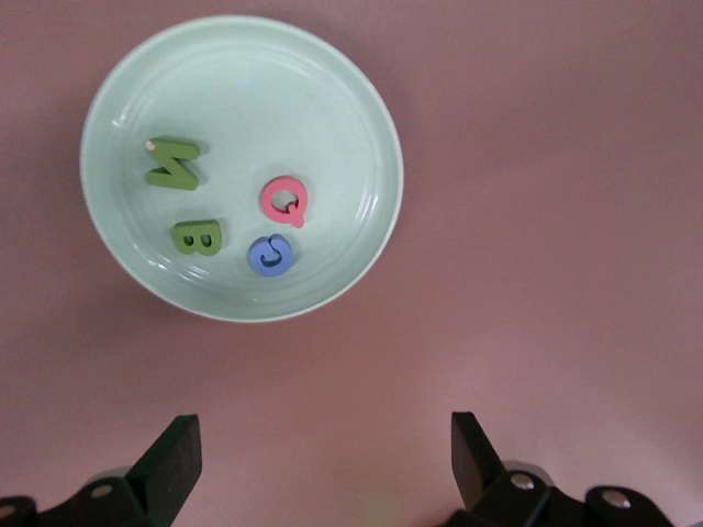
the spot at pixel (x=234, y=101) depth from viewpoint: 10.4 inches
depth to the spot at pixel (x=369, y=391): 15.9 inches
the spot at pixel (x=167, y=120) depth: 10.3 inches
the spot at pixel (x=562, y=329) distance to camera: 16.3 inches
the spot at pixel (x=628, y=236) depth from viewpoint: 14.8 inches
